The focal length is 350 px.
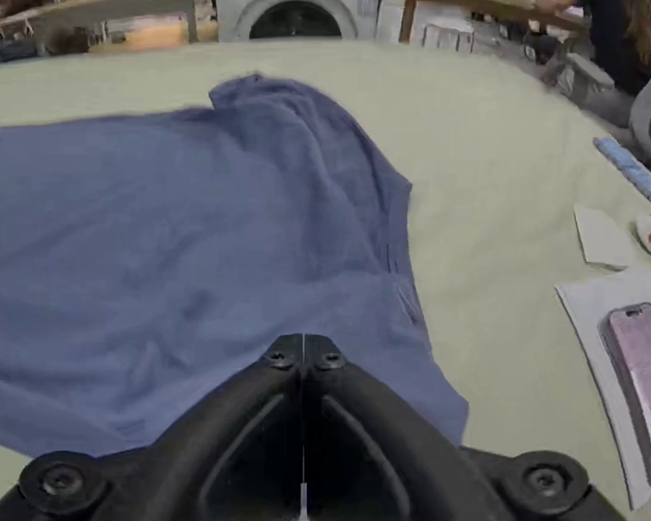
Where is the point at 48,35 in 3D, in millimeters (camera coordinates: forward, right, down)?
(984, -1249, -933)

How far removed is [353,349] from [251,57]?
71.7 cm

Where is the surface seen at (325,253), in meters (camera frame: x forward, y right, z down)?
(0.293, 0.000, -0.006)

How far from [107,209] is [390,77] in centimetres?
58.2

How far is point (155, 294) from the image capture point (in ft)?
0.837

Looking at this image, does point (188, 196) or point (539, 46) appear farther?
point (539, 46)

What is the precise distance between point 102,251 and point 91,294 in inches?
1.93

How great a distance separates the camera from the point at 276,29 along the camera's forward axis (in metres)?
1.064

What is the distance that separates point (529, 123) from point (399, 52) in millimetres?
442

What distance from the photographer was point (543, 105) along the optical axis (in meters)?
0.617

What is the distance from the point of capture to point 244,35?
1.053 m

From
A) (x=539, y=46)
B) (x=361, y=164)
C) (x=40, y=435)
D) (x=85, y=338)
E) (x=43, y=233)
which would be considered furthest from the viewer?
(x=539, y=46)

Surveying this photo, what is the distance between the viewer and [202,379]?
0.214 metres

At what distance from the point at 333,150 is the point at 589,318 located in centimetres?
32.6

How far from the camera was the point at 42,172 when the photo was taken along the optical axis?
0.335 m

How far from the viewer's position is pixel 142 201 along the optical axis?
1.058 feet

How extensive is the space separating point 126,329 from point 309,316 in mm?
136

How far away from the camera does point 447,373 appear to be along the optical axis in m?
0.233

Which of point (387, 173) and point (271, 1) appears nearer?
point (387, 173)

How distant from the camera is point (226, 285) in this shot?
26.9 centimetres

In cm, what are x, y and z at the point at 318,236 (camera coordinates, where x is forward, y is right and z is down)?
(30.5, -0.6, -2.0)

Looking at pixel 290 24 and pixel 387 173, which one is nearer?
pixel 387 173

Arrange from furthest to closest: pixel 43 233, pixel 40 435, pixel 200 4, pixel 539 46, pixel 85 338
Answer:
pixel 539 46 → pixel 200 4 → pixel 43 233 → pixel 85 338 → pixel 40 435
